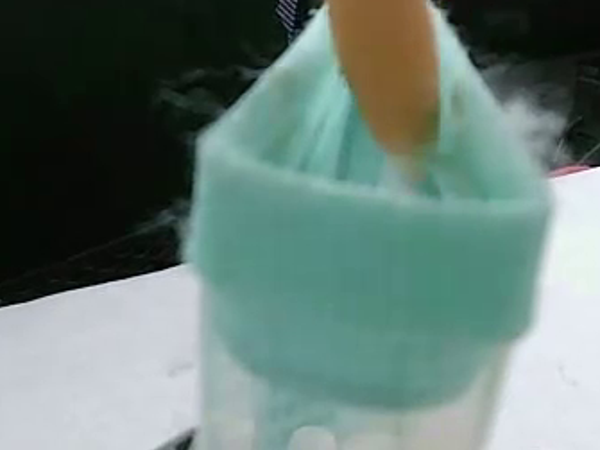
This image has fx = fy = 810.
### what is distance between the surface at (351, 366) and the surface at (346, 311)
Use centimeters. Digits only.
0.6

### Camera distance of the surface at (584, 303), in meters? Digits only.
0.448

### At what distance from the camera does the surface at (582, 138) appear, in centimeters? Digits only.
237.9

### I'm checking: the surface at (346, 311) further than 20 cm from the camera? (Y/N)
N

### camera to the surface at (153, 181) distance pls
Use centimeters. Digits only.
73.7

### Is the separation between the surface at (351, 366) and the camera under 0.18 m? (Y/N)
Y

